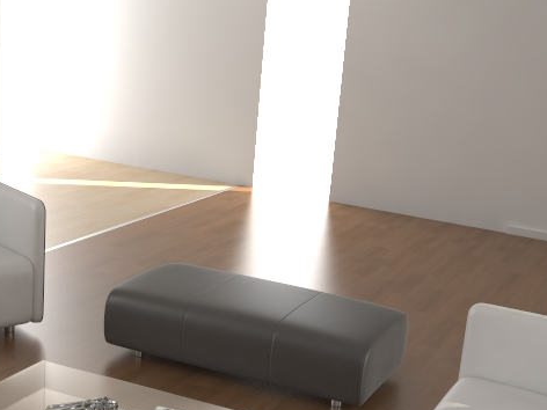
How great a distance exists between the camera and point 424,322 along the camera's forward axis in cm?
567

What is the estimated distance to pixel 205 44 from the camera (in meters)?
8.78

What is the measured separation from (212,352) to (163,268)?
0.70m

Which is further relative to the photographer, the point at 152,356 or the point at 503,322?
the point at 152,356

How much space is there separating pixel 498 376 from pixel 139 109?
19.2ft

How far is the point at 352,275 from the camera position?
255 inches

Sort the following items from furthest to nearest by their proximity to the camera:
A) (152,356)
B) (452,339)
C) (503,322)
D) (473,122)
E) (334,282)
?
(473,122) > (334,282) > (452,339) > (152,356) > (503,322)

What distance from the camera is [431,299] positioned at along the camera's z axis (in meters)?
6.10

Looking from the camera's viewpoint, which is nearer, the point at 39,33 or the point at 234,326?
the point at 234,326

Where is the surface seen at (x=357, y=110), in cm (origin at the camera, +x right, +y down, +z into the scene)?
(68, -76, 832)

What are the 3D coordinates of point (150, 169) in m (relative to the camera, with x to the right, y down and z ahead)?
(-1.09, -0.31, 9.17)

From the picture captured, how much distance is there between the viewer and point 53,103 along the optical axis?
9.50m

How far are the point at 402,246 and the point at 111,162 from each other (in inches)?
126

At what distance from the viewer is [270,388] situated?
15.0 ft

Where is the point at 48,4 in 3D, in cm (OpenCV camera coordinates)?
(-200, -178, 934)

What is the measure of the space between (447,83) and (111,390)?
16.4 ft

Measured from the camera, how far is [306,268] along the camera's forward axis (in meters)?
6.53

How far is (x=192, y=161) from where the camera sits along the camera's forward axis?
9012 millimetres

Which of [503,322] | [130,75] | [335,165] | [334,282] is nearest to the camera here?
[503,322]

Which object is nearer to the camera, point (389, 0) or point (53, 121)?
point (389, 0)

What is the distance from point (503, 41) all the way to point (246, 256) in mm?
2690

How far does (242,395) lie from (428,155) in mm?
4097

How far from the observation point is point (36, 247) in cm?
488
